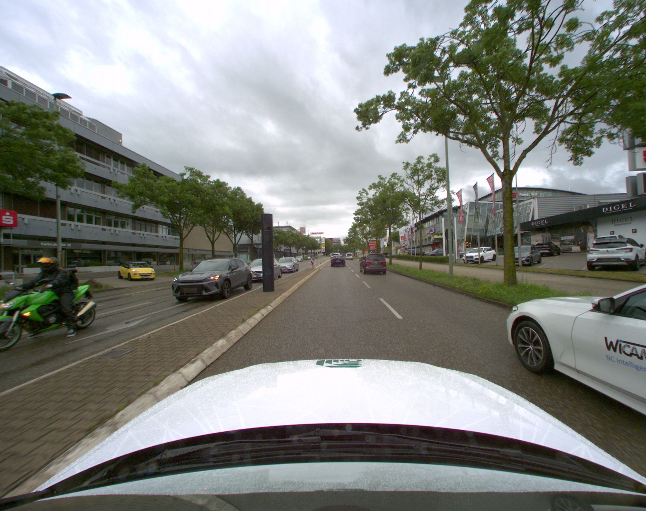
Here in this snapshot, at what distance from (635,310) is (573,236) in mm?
37531

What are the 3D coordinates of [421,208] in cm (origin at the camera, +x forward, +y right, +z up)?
(2133, 769, 360)

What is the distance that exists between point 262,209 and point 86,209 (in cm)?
2144

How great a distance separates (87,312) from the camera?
6.44 metres

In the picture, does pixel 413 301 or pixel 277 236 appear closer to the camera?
pixel 413 301

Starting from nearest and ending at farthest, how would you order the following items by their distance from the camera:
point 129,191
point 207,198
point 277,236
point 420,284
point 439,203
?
point 420,284 → point 439,203 → point 129,191 → point 207,198 → point 277,236

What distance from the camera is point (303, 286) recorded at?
1349cm

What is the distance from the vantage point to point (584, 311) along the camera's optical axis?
9.17 ft

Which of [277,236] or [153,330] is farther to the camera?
[277,236]

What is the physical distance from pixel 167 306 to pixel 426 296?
28.8 feet

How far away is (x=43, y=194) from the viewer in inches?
511

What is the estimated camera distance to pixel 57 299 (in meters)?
5.95

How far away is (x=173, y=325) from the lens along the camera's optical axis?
598 cm

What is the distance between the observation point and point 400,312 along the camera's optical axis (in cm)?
717

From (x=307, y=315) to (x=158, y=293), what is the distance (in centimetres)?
962

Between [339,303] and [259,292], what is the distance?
384cm

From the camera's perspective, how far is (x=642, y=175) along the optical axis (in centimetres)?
1038

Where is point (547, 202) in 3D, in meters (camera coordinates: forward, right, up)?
(37.71, 31.68, 7.29)

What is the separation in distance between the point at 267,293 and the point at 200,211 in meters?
19.6

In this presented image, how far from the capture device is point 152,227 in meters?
46.4

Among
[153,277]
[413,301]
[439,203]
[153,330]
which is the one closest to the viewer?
[153,330]

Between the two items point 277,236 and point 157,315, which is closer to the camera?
point 157,315

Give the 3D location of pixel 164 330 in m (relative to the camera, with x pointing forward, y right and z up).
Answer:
(5.53, -3.05, -1.44)
